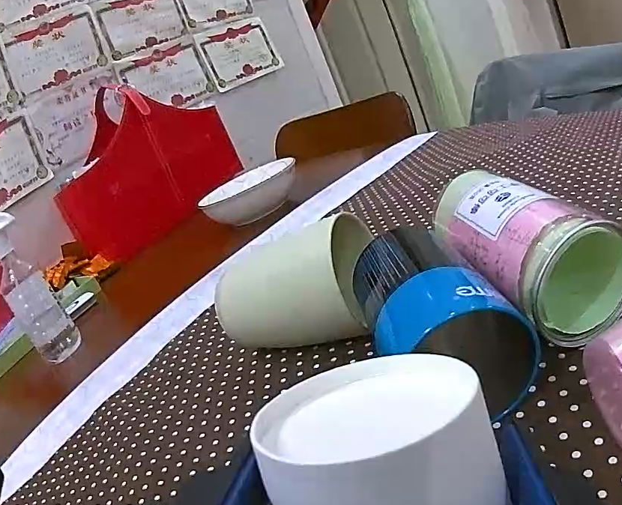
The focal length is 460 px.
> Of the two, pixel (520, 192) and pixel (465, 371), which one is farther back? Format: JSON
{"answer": "pixel (520, 192)"}
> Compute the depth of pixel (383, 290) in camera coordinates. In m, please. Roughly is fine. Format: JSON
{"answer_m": 0.22}
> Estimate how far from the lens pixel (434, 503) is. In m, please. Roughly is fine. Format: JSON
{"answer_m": 0.07}
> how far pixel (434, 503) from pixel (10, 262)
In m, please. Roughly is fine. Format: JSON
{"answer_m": 0.62}
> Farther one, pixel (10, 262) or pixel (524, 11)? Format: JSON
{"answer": "pixel (524, 11)"}
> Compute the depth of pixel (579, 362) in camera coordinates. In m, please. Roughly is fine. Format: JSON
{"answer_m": 0.20}
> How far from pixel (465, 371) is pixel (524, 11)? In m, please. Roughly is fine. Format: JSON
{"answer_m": 2.82}
